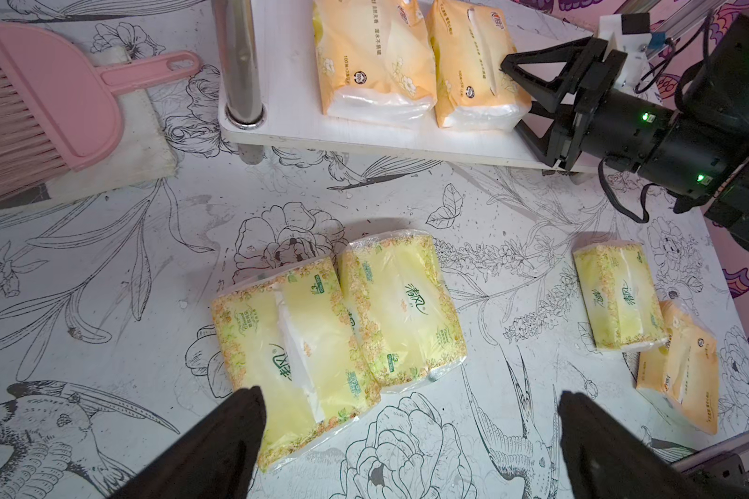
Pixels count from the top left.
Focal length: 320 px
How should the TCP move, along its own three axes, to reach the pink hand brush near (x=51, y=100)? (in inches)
Left 11.5 in, up 2.4 in, forward 8.2 in
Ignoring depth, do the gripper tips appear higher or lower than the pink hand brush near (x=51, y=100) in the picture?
Lower
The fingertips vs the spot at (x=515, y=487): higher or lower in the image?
Higher
